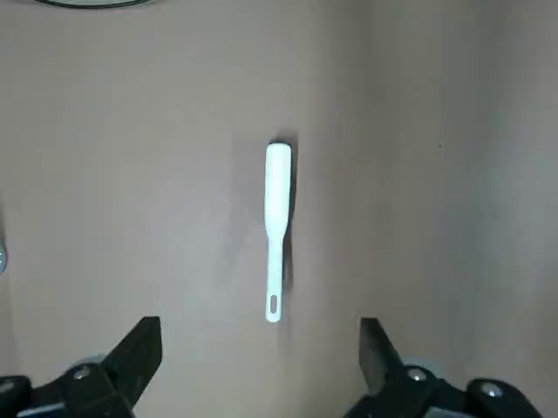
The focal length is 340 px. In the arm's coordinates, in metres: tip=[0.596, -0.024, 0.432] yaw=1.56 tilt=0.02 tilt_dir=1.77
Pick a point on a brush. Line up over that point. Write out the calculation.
Brush: pixel (276, 228)
Going straight down, the gripper lands at: (274, 216)
Offset right in the picture ≈ 0.003 m
Offset up in the picture ≈ -0.020 m
Picture right, in the arm's axes = (cos(yaw), sin(yaw)) = (cos(1.56), sin(1.56)) = (0.011, 1.000)
Picture up, in the arm's axes = (-sin(yaw), cos(yaw)) = (-1.000, 0.011)
Move = offset right × picture right + offset up × picture up = 0.003 × (0.011, 1.000) + (-0.020) × (-1.000, 0.011) = (0.020, 0.003) m
New position = tip + move = (0.596, -0.024) + (0.020, 0.003) = (0.616, -0.021) m
Distance to move = √(0.020² + 0.003²) = 0.02022 m
Lined up before the move (within 0.02 m)? 0.02022 ≥ 0.02, so no
